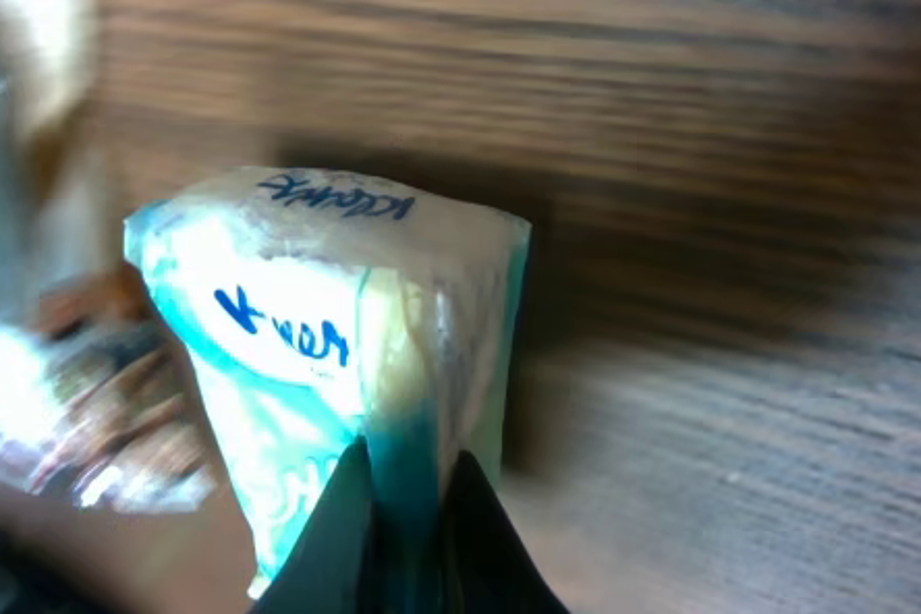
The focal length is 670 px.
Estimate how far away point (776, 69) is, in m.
0.066
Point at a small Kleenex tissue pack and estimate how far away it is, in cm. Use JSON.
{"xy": [335, 278], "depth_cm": 7.9}
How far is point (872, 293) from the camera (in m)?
0.072
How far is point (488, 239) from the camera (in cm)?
8.6
